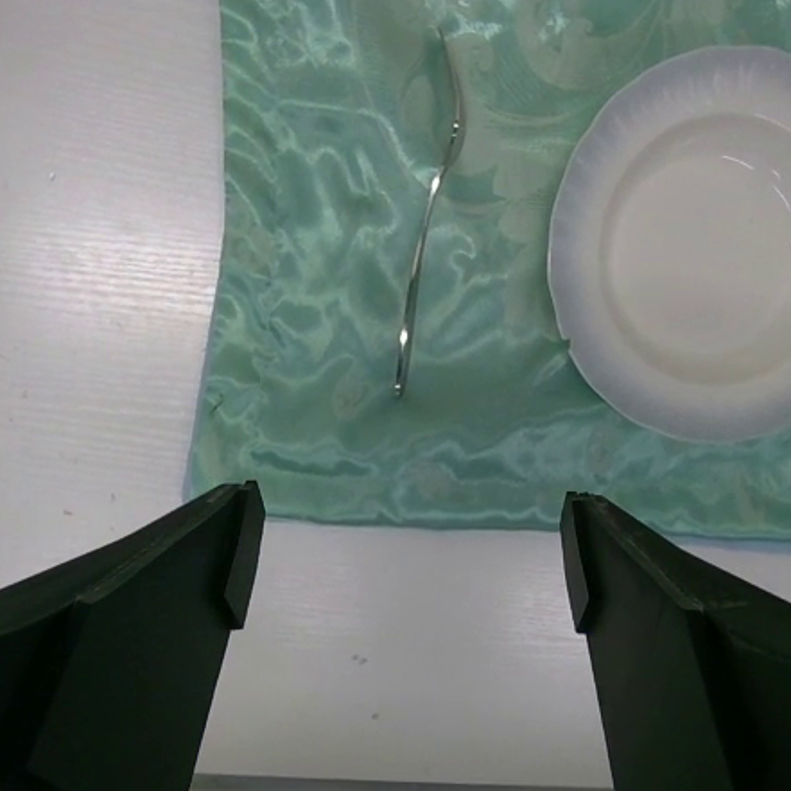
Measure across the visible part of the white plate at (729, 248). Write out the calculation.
True span: about 20.7 cm
Opposite edges: (728, 47), (728, 440)
Span in the image = 440 - 47 = 393 px
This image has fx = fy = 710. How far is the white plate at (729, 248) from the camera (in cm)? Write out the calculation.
Distance = focal length * true span / span in the image = 710 * 20.7 / 393 = 37.4 cm
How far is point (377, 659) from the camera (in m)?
0.433
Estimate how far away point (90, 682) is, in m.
0.085
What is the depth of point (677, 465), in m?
0.424
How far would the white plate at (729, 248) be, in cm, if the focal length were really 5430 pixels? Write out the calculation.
Distance = focal length * true span / span in the image = 5430 * 20.7 / 393 = 286.0 cm
